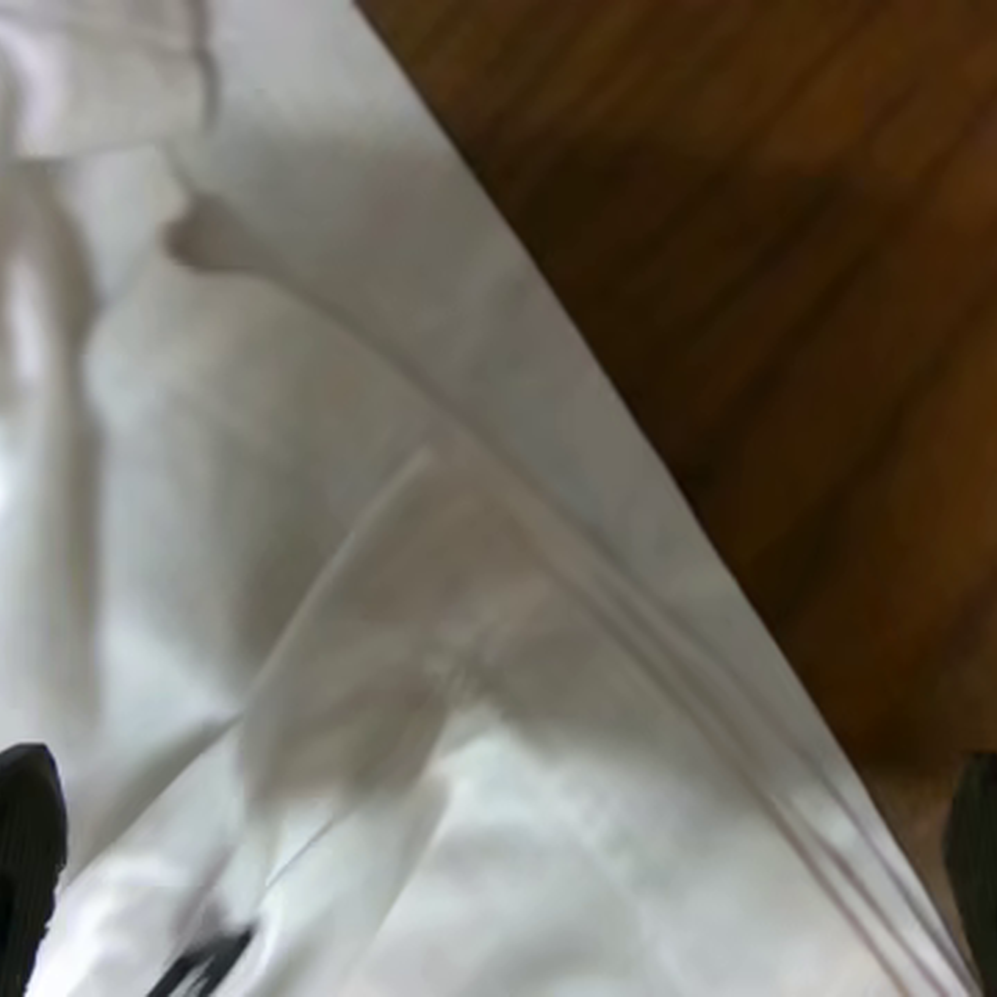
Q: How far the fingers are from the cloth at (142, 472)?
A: 0.095 m.
